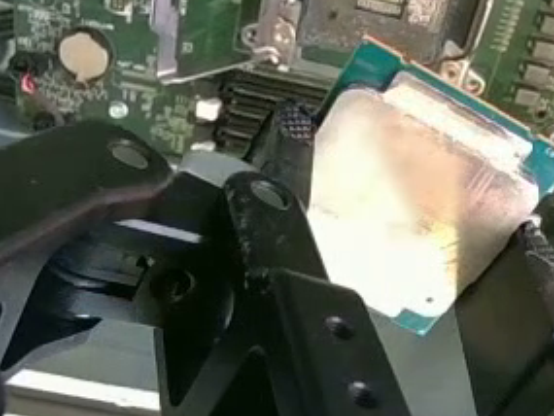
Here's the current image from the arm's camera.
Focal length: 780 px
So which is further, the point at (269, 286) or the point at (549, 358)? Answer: The point at (549, 358)
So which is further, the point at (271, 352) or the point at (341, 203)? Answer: The point at (341, 203)
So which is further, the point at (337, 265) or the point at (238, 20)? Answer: The point at (238, 20)
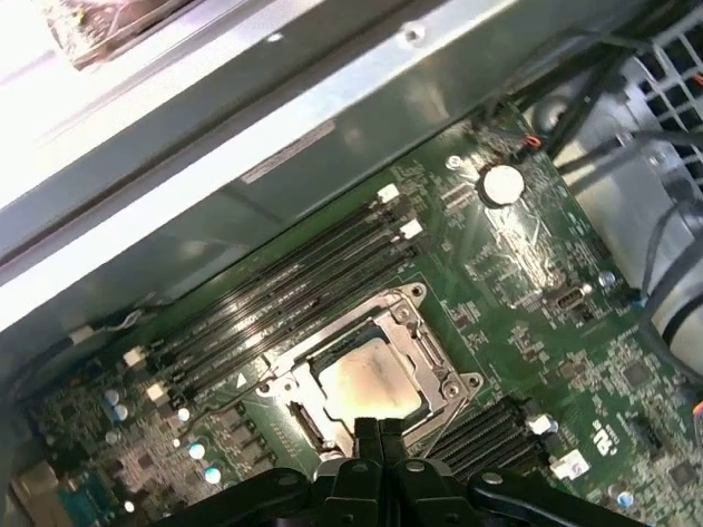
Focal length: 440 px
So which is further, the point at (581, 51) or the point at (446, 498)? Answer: The point at (581, 51)
